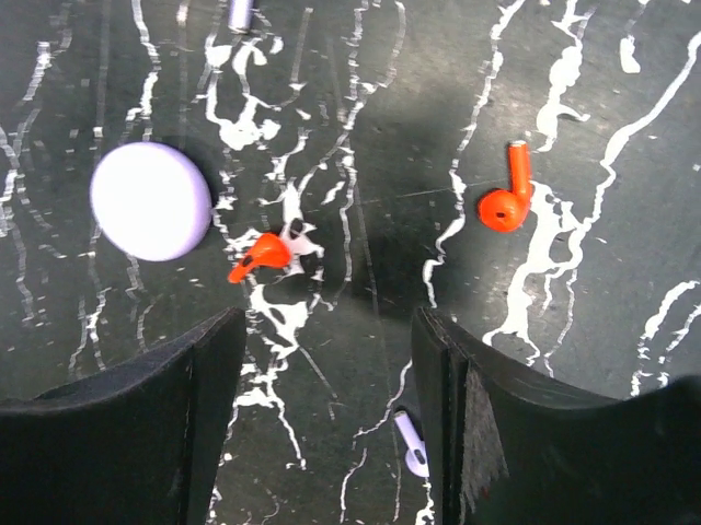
I'd like to know the distance between the small white earbud at pixel (411, 446) and the lilac puck at pixel (150, 200).
0.155 m
I'd like to know the distance between the surface at (249, 153) and the surface at (515, 329).
0.133 m
I'd like to know the distance between the surface at (475, 162) and the surface at (1, 268).
0.240 m
I'd like to know the distance between the surface at (39, 153) and the surface at (431, 183).
0.177 m
